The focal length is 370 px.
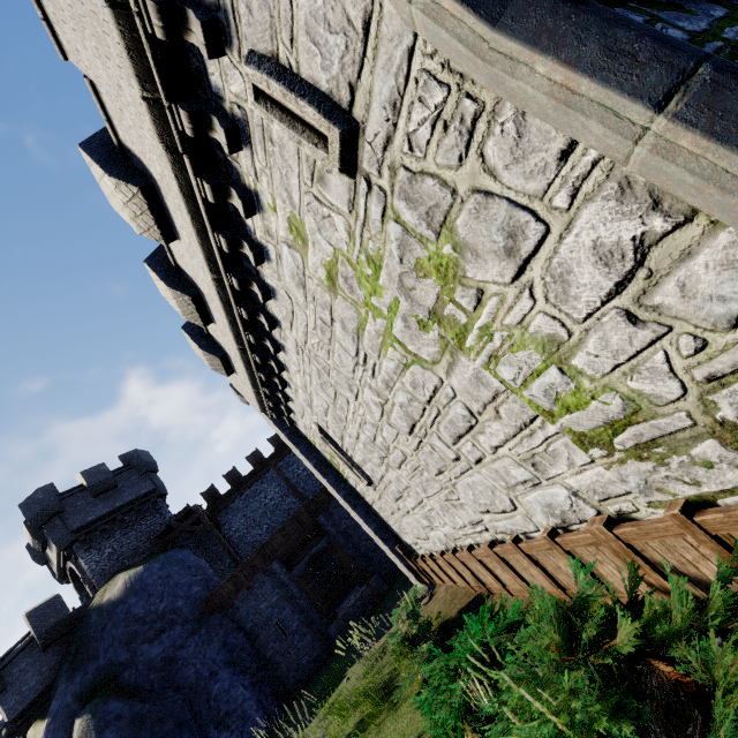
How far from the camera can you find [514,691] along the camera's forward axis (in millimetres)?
2881

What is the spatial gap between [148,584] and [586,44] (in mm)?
23492

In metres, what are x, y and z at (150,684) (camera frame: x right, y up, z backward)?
(-8.95, -12.92, -15.12)

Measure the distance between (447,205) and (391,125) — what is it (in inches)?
30.7

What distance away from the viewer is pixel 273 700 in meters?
15.4

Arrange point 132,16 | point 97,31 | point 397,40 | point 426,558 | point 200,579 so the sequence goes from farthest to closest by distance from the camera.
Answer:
point 200,579
point 426,558
point 97,31
point 132,16
point 397,40

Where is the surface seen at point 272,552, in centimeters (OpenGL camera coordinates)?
(-488, -933, -1872)

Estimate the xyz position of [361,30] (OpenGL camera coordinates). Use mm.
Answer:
(-54, 2454, -2676)

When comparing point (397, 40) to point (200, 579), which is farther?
point (200, 579)

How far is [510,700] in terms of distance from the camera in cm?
291

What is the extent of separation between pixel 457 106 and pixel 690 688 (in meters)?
4.05

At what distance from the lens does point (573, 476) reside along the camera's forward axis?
4.00 meters

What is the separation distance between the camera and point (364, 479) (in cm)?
1034

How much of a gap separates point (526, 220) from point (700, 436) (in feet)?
6.58

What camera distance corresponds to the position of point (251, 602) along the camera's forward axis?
17.6 meters

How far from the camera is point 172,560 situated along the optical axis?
19234 millimetres

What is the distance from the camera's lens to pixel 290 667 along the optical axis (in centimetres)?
1661

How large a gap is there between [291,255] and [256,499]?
24473 mm

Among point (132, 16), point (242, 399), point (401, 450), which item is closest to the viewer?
point (132, 16)

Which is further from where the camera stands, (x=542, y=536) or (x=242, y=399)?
(x=242, y=399)

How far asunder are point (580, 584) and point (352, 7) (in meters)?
4.90

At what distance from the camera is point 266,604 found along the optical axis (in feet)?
57.9
